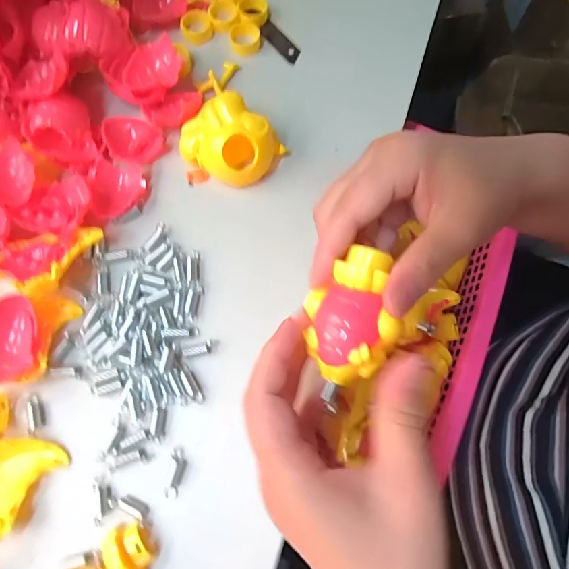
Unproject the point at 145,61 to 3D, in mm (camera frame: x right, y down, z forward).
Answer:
(-106, -170, 313)

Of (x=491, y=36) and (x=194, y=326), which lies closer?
(x=194, y=326)

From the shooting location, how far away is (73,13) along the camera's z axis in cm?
29.4

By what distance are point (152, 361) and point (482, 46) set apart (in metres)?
1.183

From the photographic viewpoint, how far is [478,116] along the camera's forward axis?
88.5cm

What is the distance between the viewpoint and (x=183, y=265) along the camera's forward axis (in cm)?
28.7

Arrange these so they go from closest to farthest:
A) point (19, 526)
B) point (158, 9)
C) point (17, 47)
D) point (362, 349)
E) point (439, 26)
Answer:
point (362, 349) → point (19, 526) → point (17, 47) → point (158, 9) → point (439, 26)

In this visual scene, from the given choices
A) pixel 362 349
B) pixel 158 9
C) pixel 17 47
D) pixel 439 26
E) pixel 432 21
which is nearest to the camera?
pixel 362 349

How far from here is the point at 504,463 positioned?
12.65 inches

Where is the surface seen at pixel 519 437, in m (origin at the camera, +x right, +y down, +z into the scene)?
(0.182, 0.118, 0.318)

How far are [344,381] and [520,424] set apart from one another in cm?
20.1

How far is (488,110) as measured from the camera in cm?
87.7

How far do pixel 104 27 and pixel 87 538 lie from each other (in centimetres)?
34.2

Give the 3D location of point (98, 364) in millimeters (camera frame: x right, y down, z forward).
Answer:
(-120, 51, 264)

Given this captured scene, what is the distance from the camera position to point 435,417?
1.131 ft

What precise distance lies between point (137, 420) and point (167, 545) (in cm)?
7.4

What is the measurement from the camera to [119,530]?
0.233 m

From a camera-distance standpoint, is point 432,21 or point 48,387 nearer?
point 48,387

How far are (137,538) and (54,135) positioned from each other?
263 millimetres

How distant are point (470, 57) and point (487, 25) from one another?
110 millimetres

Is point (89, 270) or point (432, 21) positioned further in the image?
point (432, 21)

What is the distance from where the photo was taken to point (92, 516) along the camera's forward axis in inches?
9.41

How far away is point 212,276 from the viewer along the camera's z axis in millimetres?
289
